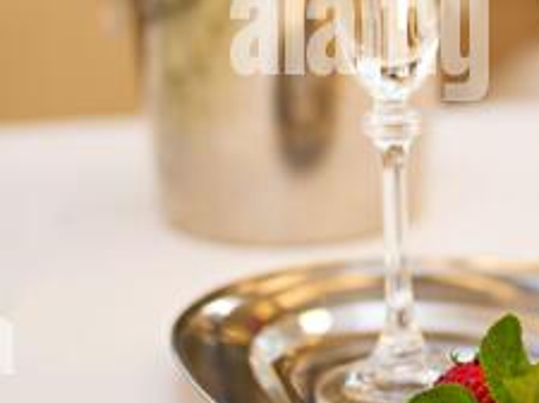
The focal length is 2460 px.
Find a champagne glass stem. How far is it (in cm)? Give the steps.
Pixel: (398, 277)
Edge pixels: (391, 101), (401, 382)
Span in pixels = sqrt((401 - 391)^2 + (382 - 101)^2) = 281 px
Actual span: about 10.1 cm
Distance from the camera = focal length * actual span / span in pixels = 2460 * 10.1 / 281 = 88.4 cm
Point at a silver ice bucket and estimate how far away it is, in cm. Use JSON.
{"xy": [190, 37], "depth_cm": 107.1}
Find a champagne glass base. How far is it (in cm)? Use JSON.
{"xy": [374, 397], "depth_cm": 85.9}
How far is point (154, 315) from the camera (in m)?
0.961
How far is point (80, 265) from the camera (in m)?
1.030
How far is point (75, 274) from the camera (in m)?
1.015
